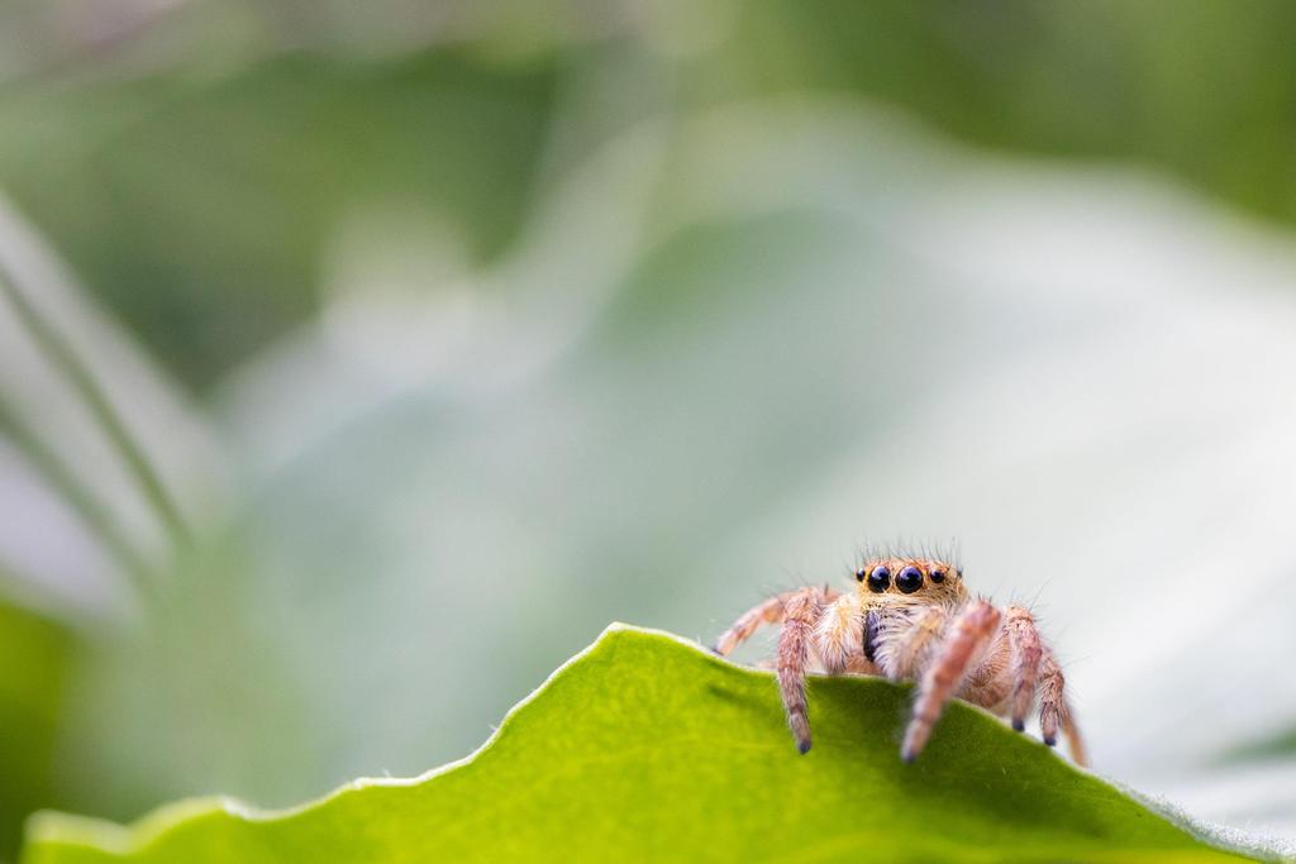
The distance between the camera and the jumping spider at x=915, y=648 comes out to 0.07 m.
